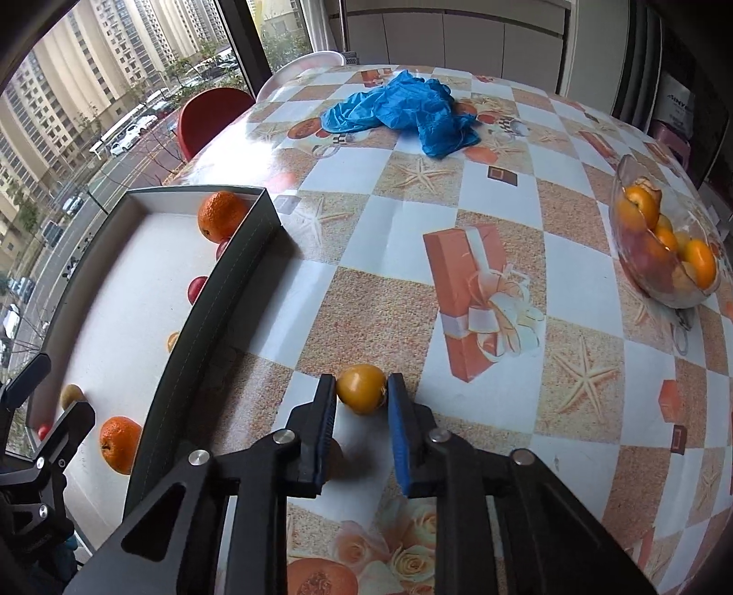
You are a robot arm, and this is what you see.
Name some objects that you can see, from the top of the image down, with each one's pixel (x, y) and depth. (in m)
1. blue cloth: [407, 101], 0.201 m
2. red chair: [205, 115], 0.596 m
3. orange: [220, 215], 0.160 m
4. small red fruit: [194, 288], 0.152 m
5. orange: [361, 387], 0.112 m

